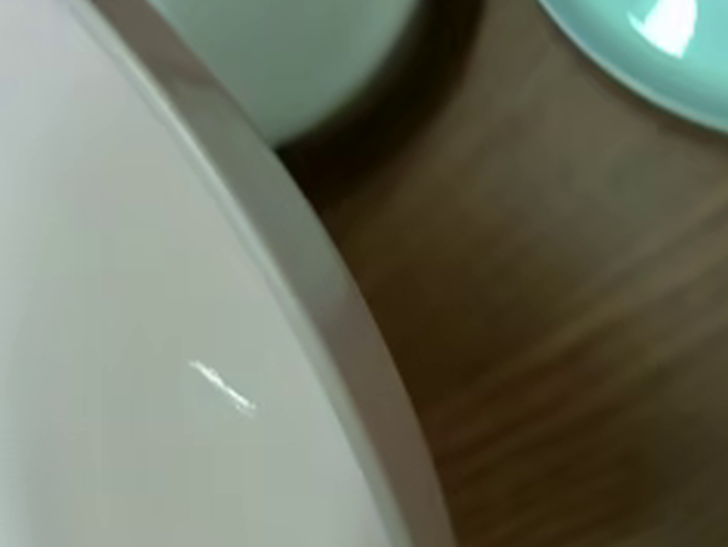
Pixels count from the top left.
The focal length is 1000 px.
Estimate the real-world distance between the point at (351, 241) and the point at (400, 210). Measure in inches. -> They're about 0.7 in apart.
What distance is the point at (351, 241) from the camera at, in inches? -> That's 11.5 in.
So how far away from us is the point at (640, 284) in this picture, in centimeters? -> Depth: 26.6 cm.
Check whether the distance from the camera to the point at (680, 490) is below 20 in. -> yes
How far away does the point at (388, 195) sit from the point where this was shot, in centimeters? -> Close to 28.9 cm.
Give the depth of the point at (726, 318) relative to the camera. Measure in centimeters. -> It's roughly 25.9 cm from the lens.
